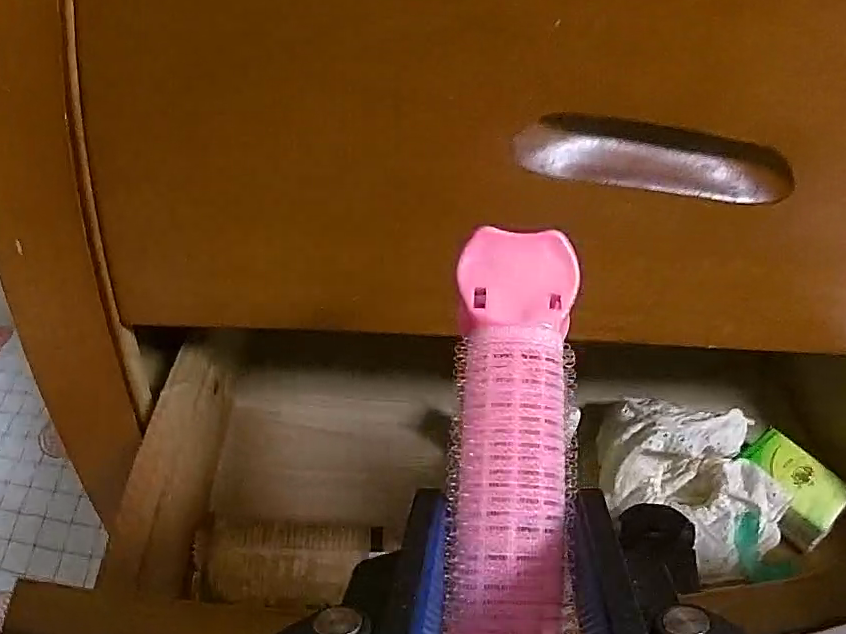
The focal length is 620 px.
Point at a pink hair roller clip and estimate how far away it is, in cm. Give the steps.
Position in the image: (511, 464)
Edge pixels: (447, 480), (571, 484)
Apparent size = sqrt((571 - 447)^2 + (484 - 480)^2) = 124 px
Real size ≈ 2.4 cm
Distance from the camera = focal length * real size / apparent size = 620 * 2.4 / 124 = 12.0 cm
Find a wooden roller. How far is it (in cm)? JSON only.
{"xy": [281, 554], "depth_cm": 21.6}
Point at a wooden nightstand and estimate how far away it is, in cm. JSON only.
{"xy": [36, 224], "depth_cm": 16.0}
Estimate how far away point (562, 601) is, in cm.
10.9
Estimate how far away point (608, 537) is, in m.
0.102
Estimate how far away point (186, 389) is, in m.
0.229
